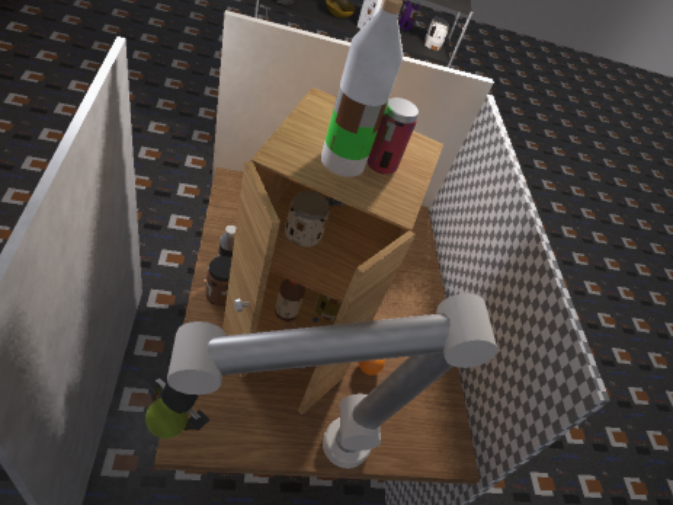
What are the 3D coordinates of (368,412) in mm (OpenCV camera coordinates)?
(64, 322, 1021)

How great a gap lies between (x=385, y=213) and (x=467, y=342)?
290 mm

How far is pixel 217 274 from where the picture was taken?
128.7cm

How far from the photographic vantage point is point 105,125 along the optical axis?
1361mm

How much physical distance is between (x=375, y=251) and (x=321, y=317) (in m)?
0.274

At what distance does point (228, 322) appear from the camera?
1.260 m

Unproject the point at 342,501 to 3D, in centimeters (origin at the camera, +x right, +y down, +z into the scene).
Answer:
(2.0, 90.1, 182.4)

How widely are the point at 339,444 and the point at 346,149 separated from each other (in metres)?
0.644

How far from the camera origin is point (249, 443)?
1.139m

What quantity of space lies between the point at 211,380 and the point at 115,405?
48.71 inches

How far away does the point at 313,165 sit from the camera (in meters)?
0.995

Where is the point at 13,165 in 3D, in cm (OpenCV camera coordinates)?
(-151.3, -40.5, 254.0)

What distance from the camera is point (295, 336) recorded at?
0.847 meters

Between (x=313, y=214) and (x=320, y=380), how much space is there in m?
0.363

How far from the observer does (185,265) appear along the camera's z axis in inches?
93.63

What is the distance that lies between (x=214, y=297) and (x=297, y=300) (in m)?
0.214

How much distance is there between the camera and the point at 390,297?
1.529m

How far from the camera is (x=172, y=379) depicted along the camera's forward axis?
0.840m
